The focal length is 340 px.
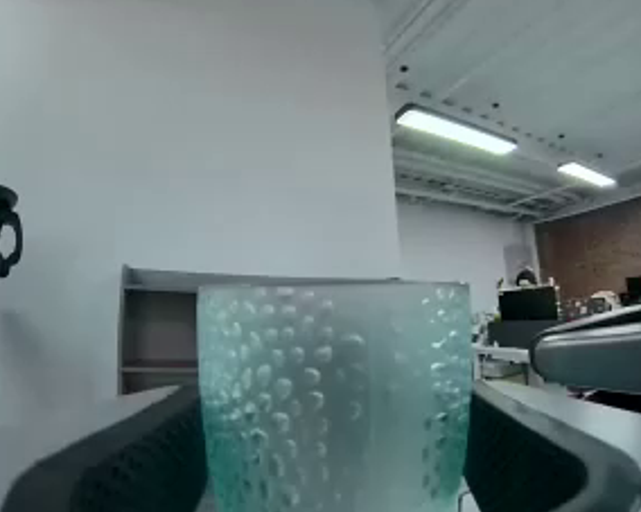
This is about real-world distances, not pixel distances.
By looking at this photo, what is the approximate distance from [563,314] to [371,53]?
264.2 centimetres

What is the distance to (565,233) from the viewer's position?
5254 millimetres

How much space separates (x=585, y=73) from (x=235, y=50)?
108.48 inches

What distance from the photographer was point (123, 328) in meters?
0.818

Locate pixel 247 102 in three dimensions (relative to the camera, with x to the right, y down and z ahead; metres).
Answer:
(-0.280, -0.572, 1.185)

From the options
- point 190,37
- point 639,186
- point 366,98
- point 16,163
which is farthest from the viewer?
point 639,186

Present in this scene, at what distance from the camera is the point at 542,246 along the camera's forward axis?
18.654 feet

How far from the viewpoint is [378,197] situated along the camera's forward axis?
4.473 feet

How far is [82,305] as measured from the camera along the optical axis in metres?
0.885

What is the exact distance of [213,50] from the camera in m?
1.154

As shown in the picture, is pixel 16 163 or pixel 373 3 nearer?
pixel 16 163

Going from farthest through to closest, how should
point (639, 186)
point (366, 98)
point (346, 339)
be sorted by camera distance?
1. point (639, 186)
2. point (366, 98)
3. point (346, 339)

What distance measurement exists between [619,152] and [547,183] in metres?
1.274

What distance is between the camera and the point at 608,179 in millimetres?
3397

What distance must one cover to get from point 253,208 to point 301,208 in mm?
174

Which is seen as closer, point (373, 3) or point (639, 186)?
point (373, 3)

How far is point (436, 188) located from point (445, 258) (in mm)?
1078

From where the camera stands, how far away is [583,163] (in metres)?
3.073

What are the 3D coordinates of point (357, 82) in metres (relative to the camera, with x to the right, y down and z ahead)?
(0.167, -0.790, 1.421)

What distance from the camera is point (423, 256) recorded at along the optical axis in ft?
15.772

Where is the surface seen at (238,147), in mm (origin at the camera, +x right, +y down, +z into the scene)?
(-294, -380, 1149)

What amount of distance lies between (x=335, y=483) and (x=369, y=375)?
1.12 inches

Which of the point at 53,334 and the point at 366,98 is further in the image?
the point at 366,98
